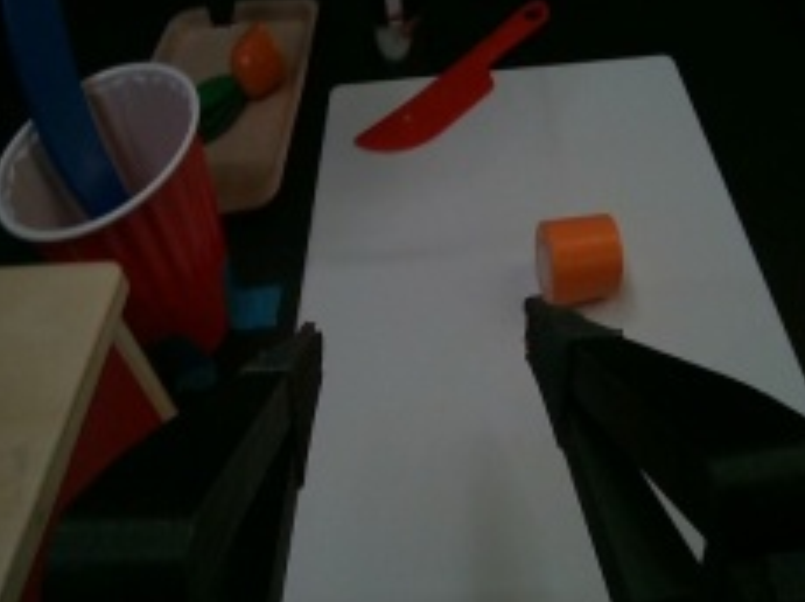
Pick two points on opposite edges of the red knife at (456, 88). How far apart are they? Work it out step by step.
True size ≈ 17.2 cm
Edge pixels: (379, 150), (546, 17)
Apparent size = √((546 - 379)² + (150 - 17)²) = 213 px
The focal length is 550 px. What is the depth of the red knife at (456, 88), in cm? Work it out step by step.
Depth = focal length × true size / apparent size = 550 × 17.2 / 213 = 44.4 cm
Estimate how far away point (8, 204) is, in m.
0.251
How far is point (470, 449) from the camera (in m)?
0.281
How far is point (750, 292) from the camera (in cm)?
30.8
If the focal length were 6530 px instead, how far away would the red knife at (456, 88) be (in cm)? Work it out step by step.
Depth = focal length × true size / apparent size = 6530 × 17.2 / 213 = 527.3 cm
